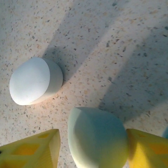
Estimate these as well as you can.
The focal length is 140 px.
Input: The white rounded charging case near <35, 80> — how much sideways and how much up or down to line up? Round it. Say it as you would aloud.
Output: left: two inches; up: one inch
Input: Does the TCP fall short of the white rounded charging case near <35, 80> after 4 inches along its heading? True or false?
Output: false
